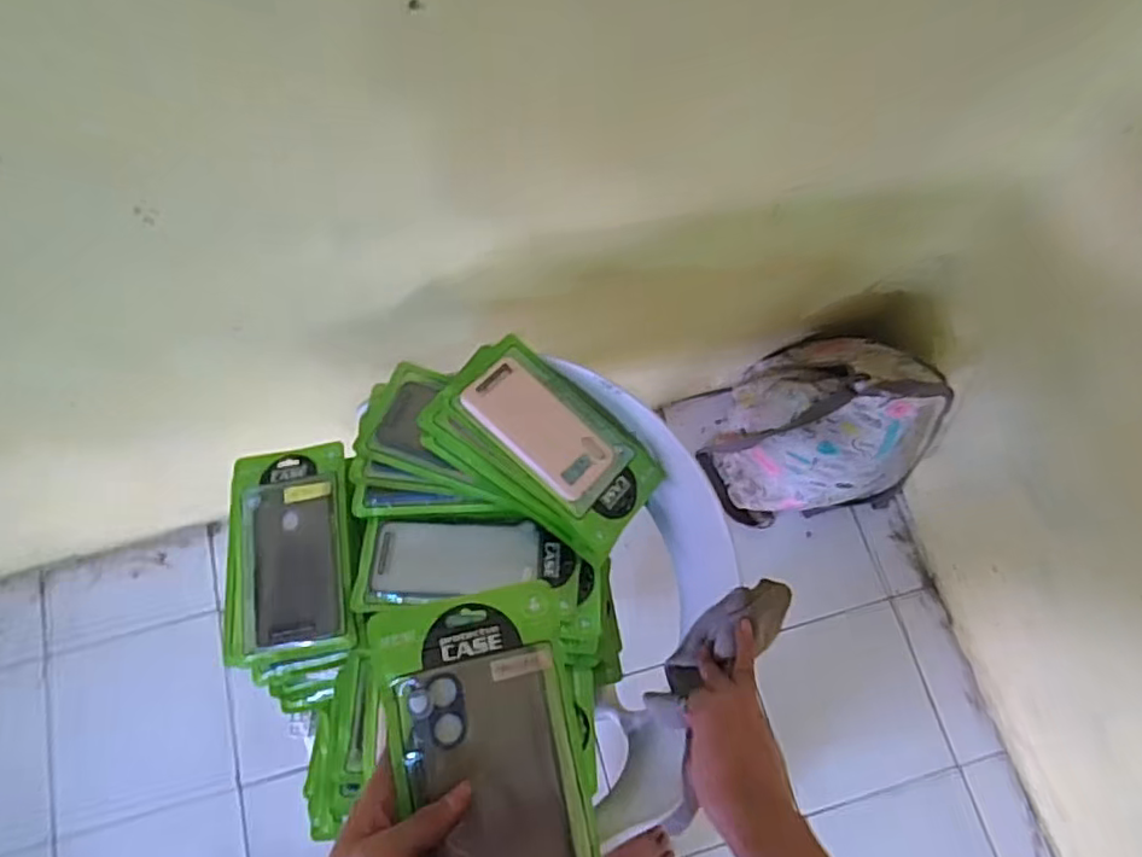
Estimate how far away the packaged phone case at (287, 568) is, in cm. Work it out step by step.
Endpoints: (290, 451), (286, 660)
Physical span ~ 20.8 cm
Apparent span = sqrt((290 - 286)**2 + (660 - 451)**2) = 209 px
Focal length ~ 730 px
Depth = focal length * physical span / apparent span = 730 * 20.8 / 209 = 72.7 cm
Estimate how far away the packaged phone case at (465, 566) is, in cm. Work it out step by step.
Endpoints: (352, 594), (578, 564)
Physical span ~ 22.1 cm
Apparent span = sqrt((578 - 352)**2 + (594 - 564)**2) = 228 px
Depth = focal length * physical span / apparent span = 730 * 22.1 / 228 = 70.8 cm
